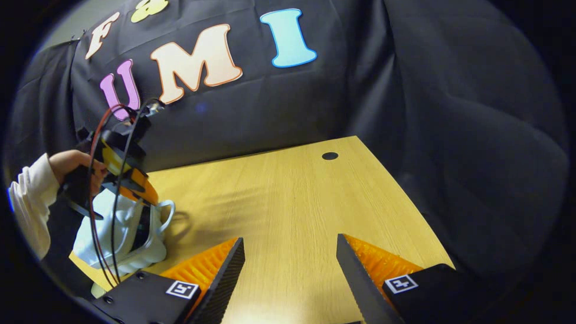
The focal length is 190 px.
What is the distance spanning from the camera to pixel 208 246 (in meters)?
0.374

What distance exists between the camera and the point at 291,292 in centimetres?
24.6

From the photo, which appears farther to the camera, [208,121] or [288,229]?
[208,121]

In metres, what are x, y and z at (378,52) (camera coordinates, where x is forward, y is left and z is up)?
(0.579, -0.369, 0.504)

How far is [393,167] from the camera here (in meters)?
0.851

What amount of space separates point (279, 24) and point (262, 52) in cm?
15.1

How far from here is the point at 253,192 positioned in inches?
21.44

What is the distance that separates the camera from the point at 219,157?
0.788 metres

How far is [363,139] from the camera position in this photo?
0.769m

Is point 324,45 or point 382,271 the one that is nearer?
point 382,271

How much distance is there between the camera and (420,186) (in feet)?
2.440

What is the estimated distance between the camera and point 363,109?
708 mm

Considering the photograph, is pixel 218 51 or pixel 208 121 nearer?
pixel 218 51

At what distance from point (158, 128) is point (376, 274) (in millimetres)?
924

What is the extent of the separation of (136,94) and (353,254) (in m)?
0.971

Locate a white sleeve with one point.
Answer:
(28, 202)

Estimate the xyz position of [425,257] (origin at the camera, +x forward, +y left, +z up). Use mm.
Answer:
(226, -245, -194)

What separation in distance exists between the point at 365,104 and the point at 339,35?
342 mm
